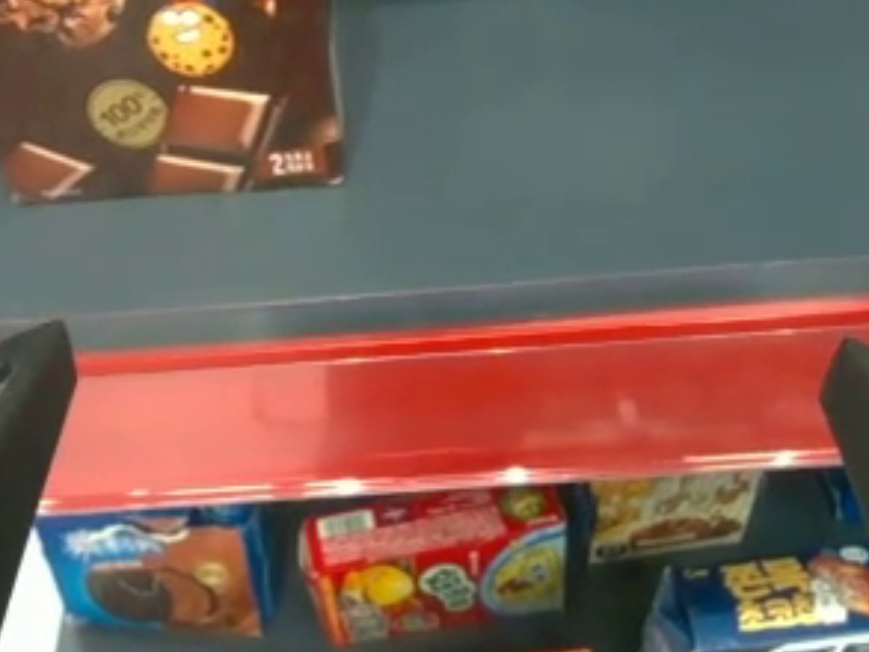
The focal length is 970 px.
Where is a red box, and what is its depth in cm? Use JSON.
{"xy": [425, 561], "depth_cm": 52.6}
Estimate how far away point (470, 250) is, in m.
0.223
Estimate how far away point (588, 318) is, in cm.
21.5
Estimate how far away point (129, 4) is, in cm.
20.6
